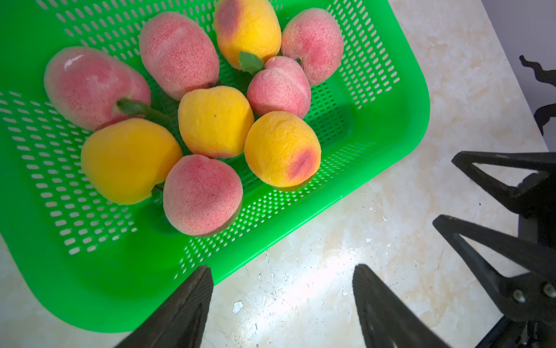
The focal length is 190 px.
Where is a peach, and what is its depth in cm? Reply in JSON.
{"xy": [178, 52], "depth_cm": 17.3}
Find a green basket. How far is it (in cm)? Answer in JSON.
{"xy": [103, 257], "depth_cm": 15.3}
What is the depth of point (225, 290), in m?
0.24
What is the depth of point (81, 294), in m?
0.13
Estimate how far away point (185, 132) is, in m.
0.18
